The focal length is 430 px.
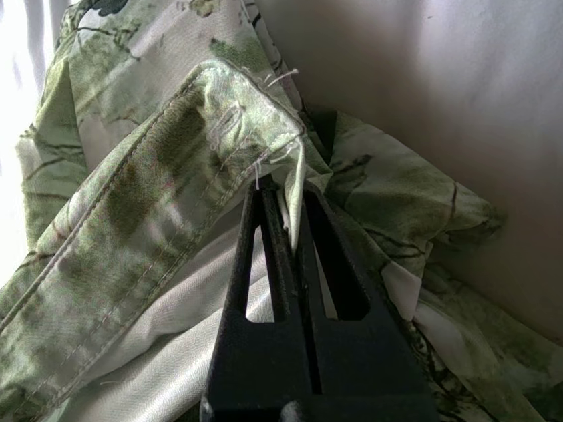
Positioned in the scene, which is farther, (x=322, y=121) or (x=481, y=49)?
(x=322, y=121)

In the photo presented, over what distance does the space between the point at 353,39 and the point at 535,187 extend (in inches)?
3.18

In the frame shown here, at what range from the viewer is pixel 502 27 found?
0.444 feet

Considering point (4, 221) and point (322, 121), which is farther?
point (4, 221)

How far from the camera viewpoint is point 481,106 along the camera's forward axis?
148mm

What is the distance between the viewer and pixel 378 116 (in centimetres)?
16.6

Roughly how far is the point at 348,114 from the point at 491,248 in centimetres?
7.4

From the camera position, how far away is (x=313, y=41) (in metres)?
0.163

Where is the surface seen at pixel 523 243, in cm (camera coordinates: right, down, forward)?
(8.7, 1.2, 16.1)

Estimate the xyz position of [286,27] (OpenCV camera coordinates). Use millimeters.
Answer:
(1, -71, 165)

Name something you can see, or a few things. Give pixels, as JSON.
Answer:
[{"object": "shirt", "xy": [135, 183]}]

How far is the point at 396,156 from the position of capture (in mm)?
160

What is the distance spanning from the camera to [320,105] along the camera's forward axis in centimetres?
17.5

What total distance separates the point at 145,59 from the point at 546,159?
5.53 inches

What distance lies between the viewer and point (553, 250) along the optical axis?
0.156m

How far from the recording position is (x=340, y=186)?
16.2 cm

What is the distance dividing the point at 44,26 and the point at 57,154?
0.414ft

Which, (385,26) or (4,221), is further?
(4,221)
